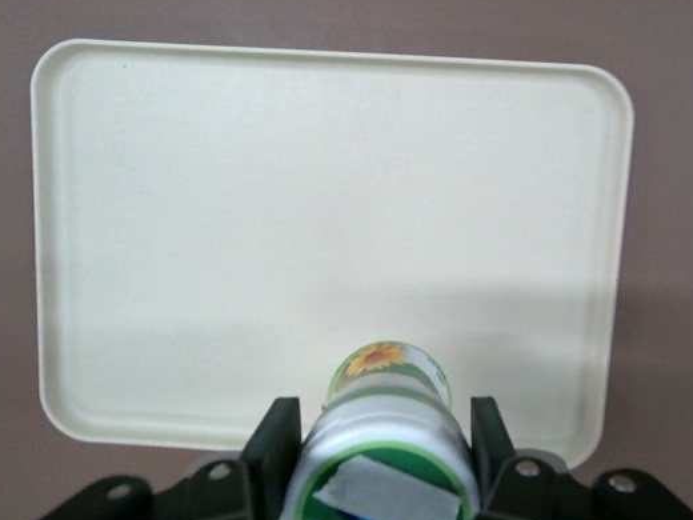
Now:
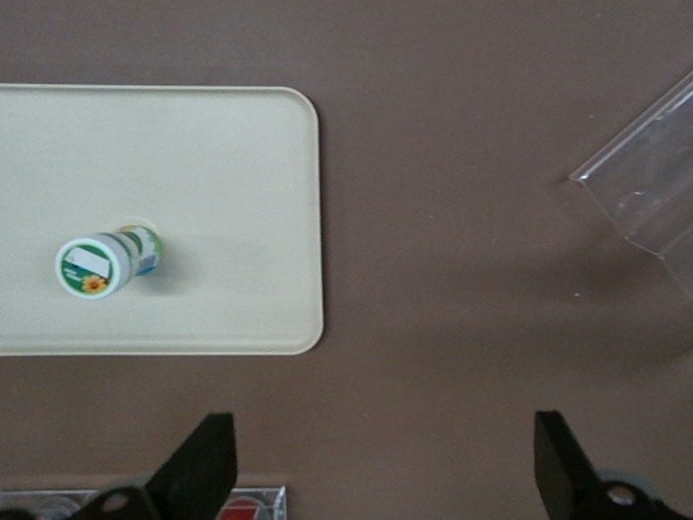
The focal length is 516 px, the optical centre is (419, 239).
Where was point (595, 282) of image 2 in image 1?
out of view
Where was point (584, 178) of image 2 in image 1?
out of view
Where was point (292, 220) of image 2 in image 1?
[568, 268]
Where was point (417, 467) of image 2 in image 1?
out of view
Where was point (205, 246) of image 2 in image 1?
[432, 299]
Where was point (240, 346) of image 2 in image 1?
hidden
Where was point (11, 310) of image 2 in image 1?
[136, 376]
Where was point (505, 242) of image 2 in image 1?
out of view
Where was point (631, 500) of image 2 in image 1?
on the gripper
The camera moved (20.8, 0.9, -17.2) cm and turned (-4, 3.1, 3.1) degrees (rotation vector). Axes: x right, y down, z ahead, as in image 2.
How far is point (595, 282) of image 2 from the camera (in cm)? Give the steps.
In image 1: out of view, so can't triangulate
Depth ≈ 54.2 cm
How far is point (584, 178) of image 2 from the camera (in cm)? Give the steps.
In image 1: out of view, so can't triangulate
Depth ≈ 52.0 cm
